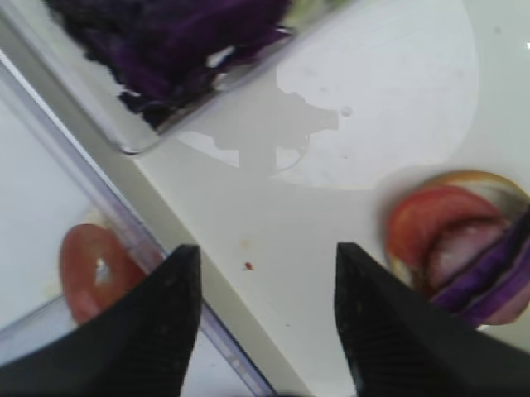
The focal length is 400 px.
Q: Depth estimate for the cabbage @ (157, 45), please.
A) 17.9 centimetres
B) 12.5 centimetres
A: A
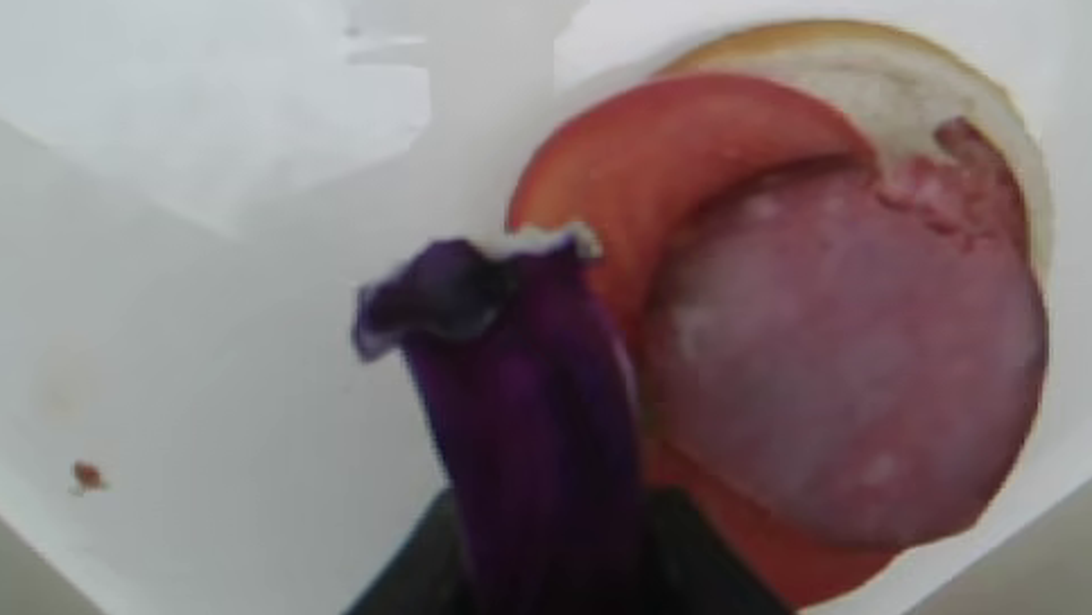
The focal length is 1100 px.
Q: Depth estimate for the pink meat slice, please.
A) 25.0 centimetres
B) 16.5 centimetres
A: B
